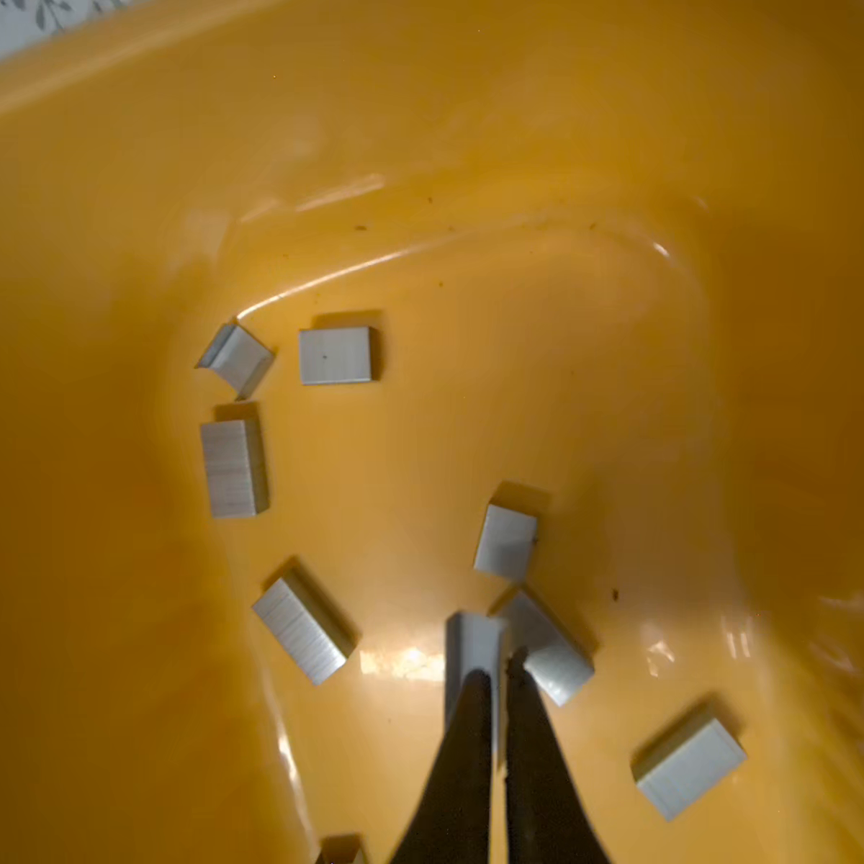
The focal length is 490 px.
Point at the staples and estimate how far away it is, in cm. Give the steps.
Location: (335, 355)
Edges: (298, 358), (372, 354)
Size in the image = √((372 − 298)² + (358 − 354)²) = 74 px
Physical size ≈ 1.8 cm
Distance from the camera = focal length × physical size ÷ size in the image = 490 × 1.8 ÷ 74 = 11.9 cm
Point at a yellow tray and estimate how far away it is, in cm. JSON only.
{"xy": [57, 224], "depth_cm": 8.4}
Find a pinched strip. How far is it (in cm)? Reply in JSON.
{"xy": [471, 643], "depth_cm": 12.5}
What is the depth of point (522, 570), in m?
0.122
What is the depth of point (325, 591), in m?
0.129
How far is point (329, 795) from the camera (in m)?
0.135
